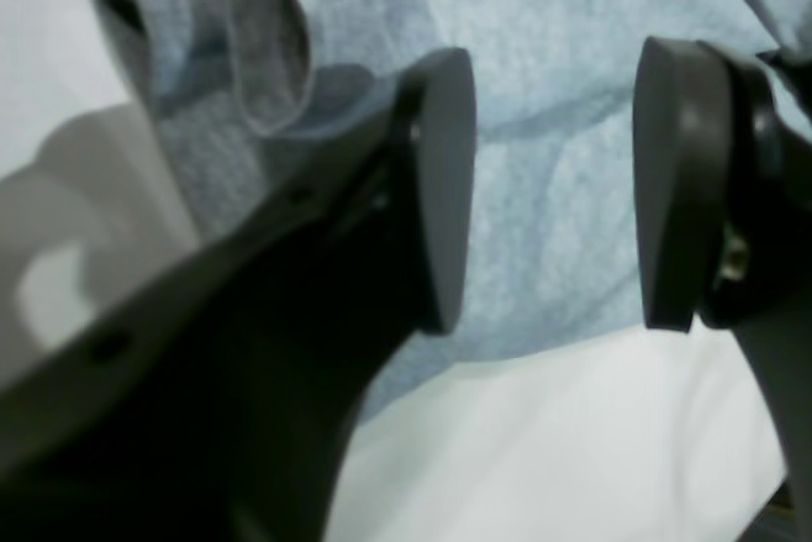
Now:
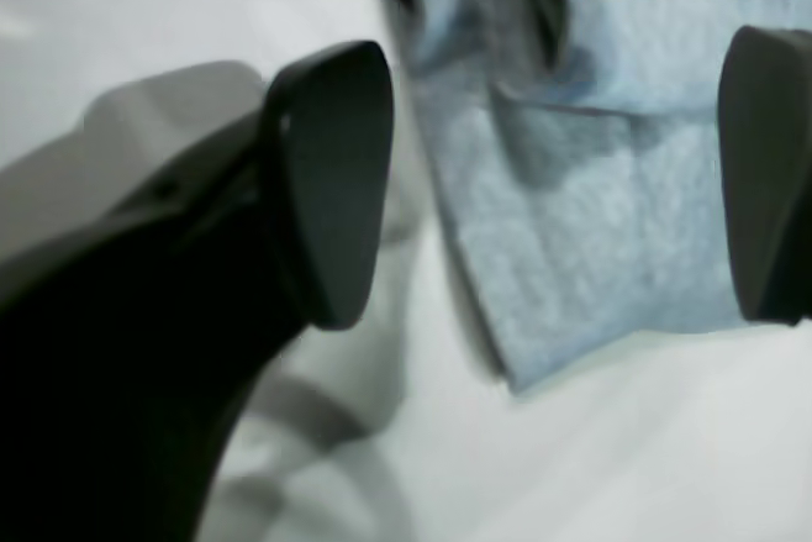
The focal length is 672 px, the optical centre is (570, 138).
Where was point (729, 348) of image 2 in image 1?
[564, 363]
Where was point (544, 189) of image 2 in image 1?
hidden
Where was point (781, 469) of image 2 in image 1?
[632, 475]
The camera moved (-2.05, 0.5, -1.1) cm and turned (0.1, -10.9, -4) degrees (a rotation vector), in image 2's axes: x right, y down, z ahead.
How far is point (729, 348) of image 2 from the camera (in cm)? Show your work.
Same point in image 1: (564, 363)
Lens distortion: small
Without the rotation = (564, 363) rotated by (-0.1, 10.9, 4) degrees = (677, 371)
Shift in x = 677 - 729 = -52 px
Pixels from centre = 677 - 570 = 107 px
Depth = (focal length * move right - pixels from centre * move ahead) / shift = (672 * (-2.05) - 107 * (-1.1)) / (-52) = (-1377.6 - (-117.7)) / (-52) = -1259.9 / (-52) = 24.2 cm
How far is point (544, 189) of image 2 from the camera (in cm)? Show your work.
Same point in image 1: hidden, so can't triangulate
Depth: about 17.9 cm
